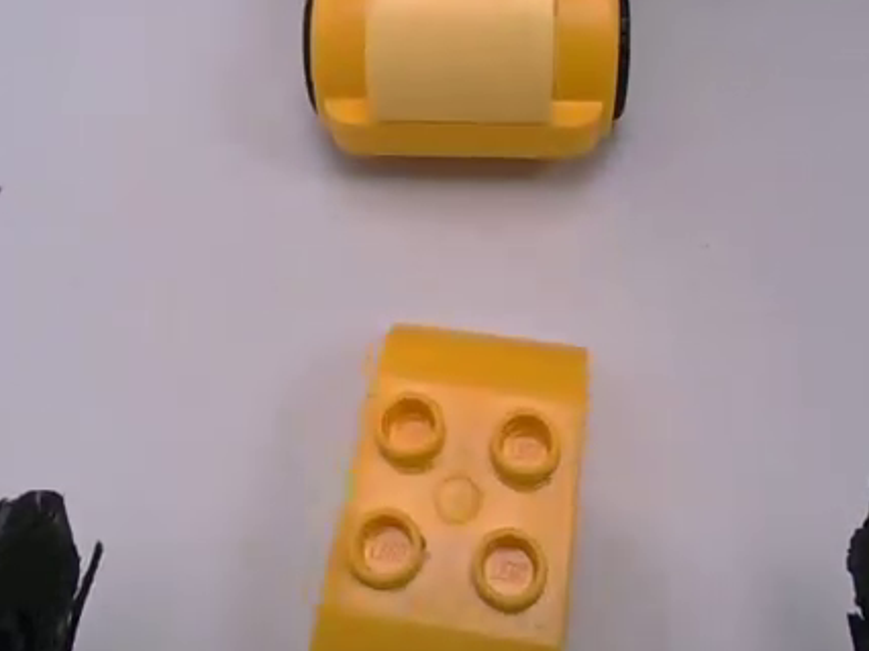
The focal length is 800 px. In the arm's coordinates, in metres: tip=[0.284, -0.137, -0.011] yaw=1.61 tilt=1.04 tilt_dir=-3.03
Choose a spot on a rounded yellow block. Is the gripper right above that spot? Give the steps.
Rounded yellow block: pixel (459, 521)
Where the gripper would land: (464, 552)
Gap right in the picture ≈ -0.001 m
Gap up in the picture ≈ 0.004 m
Picture right, in the arm's axes = (cos(yaw), sin(yaw)) = (cos(1.61), sin(1.61)) = (-0.039, 0.999)
Picture up, in the arm's axes = (-sin(yaw), cos(yaw)) = (-0.999, -0.039)
Move = gap right * picture right + gap up * picture up = -0.001 * (-0.039, 0.999) + 0.004 * (-0.999, -0.039) = (-0.004, -0.001) m
New position = tip + move = (0.284, -0.137) + (-0.004, -0.001) = (0.280, -0.138) m
Length of the move = sqrt((-0.004)^2 + (-0.001)^2) = 0.004 m
Lined up (within 0.02 m)? 0.004 < 0.02, so yes
